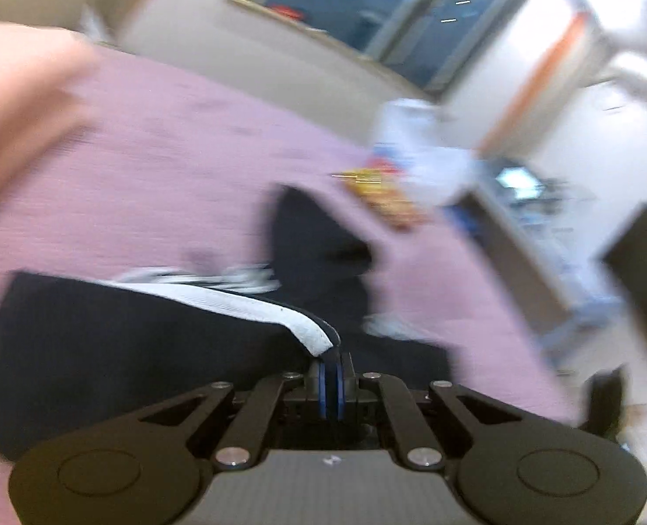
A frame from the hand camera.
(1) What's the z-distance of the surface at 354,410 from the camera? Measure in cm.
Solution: Approximately 9.3 centimetres.
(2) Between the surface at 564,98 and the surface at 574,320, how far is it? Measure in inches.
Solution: Approximately 69.2 inches.
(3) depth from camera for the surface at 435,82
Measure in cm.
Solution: Approximately 191.7 centimetres.
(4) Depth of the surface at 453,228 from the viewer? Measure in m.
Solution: Approximately 1.282 metres.
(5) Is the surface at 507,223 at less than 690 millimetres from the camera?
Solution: No.
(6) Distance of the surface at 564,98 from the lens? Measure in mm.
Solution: Approximately 1745 millimetres.
